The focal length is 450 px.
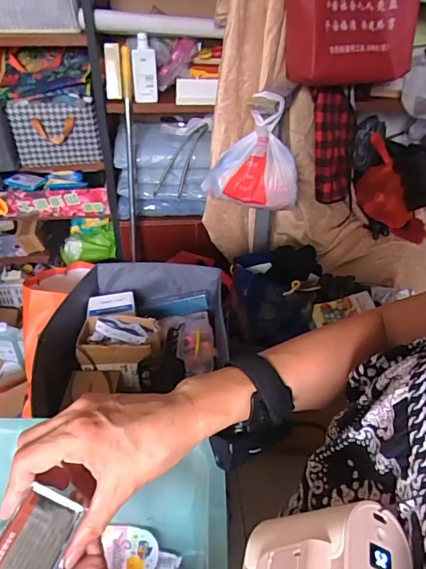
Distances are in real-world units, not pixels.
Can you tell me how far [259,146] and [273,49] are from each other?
0.256 m

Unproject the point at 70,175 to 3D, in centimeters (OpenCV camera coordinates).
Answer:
(-46.8, -35.6, 147.2)

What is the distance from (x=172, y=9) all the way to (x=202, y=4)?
9.3cm

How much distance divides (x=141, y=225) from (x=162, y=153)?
0.250 metres

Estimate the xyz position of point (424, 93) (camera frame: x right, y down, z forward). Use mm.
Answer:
(659, -595, 1399)

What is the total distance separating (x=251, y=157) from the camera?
1179 mm

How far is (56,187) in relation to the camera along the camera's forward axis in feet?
4.670

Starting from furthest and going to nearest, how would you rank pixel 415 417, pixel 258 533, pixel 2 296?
pixel 2 296, pixel 258 533, pixel 415 417

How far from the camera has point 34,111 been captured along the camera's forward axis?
1.266 m

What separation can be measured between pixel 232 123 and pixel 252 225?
357mm

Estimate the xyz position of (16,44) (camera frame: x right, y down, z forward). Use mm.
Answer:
(-531, -648, 1214)

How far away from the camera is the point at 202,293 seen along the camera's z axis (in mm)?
1031

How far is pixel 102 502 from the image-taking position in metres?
0.297

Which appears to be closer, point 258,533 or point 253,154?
point 258,533

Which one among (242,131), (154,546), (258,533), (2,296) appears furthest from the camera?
(2,296)

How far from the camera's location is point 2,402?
127.7 centimetres

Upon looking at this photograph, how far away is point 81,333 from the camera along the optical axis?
33.84 inches

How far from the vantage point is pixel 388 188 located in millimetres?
1378

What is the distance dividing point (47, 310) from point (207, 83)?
31.37 inches

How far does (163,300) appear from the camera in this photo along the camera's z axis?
102.9 centimetres

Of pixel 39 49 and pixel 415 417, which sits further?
pixel 39 49

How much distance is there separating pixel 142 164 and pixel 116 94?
222 millimetres
